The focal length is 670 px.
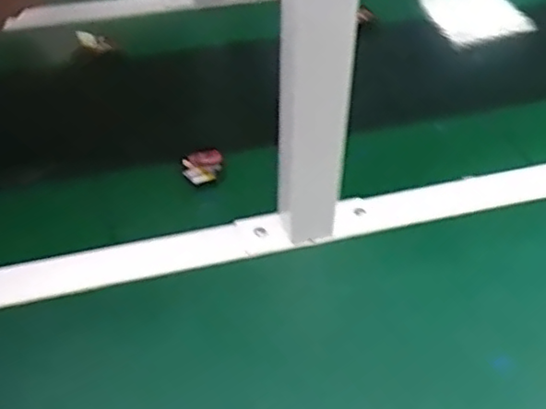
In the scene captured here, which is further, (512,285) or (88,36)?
(88,36)

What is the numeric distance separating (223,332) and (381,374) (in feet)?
0.401

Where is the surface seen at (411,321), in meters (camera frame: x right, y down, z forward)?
(0.104, 0.088, 0.499)

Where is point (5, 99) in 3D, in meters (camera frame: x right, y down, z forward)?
(-0.339, -0.134, 0.858)

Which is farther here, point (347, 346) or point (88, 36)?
point (88, 36)

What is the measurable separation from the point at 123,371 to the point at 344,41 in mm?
283

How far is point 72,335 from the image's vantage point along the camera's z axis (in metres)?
0.512

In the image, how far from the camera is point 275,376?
487 millimetres

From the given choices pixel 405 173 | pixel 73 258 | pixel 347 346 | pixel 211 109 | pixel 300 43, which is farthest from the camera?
pixel 211 109

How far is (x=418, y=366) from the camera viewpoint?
0.503 metres

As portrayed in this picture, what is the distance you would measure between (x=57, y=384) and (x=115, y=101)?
489mm

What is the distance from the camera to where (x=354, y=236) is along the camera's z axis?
58.2 centimetres

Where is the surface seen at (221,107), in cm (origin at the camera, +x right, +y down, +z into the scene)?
(-7.4, -14.0, 96.6)

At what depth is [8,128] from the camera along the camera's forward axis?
92.5cm

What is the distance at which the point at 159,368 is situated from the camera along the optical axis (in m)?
0.491

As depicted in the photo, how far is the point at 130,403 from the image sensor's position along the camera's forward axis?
1.570 ft

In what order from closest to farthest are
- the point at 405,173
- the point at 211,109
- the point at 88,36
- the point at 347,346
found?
the point at 347,346 < the point at 405,173 < the point at 88,36 < the point at 211,109

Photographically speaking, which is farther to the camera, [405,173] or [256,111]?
[256,111]

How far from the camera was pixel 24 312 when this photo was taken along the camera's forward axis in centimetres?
52.4

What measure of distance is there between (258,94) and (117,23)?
0.214 m

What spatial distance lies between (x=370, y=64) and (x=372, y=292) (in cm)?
35.0

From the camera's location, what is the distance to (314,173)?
53.7cm

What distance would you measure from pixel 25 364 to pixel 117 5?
0.533 meters
